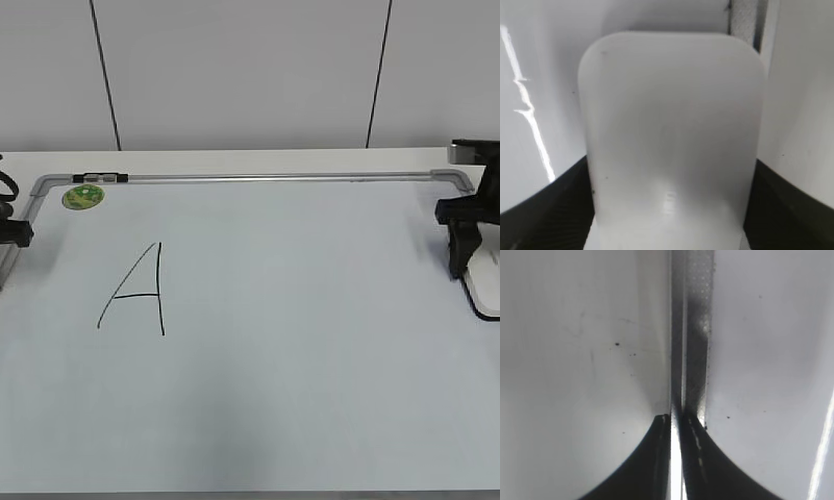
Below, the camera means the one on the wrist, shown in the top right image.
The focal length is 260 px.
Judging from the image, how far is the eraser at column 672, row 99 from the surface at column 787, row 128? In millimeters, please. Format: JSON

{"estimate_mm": 84}

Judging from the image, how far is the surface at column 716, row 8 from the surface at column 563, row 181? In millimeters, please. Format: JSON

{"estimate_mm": 92}

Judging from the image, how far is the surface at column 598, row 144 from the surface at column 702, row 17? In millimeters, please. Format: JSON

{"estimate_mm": 70}

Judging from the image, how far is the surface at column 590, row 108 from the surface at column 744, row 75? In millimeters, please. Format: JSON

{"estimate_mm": 54}

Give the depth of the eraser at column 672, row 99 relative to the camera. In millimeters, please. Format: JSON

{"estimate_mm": 88}

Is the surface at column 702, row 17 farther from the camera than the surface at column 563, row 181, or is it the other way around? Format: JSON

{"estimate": "surface at column 702, row 17"}

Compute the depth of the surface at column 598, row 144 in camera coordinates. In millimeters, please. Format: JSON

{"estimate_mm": 93}

